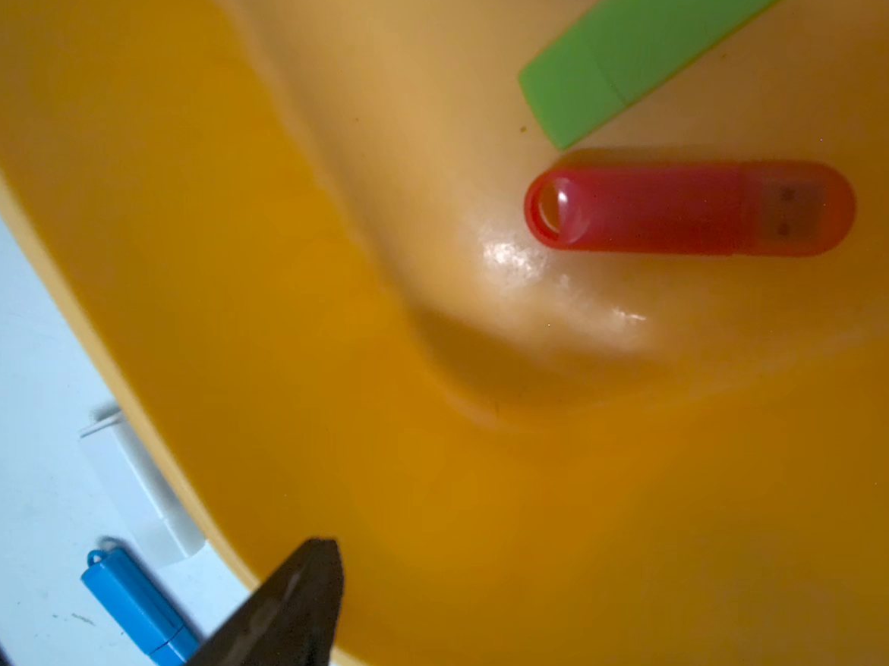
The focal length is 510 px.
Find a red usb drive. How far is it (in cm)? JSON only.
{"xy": [714, 207], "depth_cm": 11.5}
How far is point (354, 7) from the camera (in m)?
0.12
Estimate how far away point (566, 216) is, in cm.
12.2
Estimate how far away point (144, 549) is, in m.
0.17
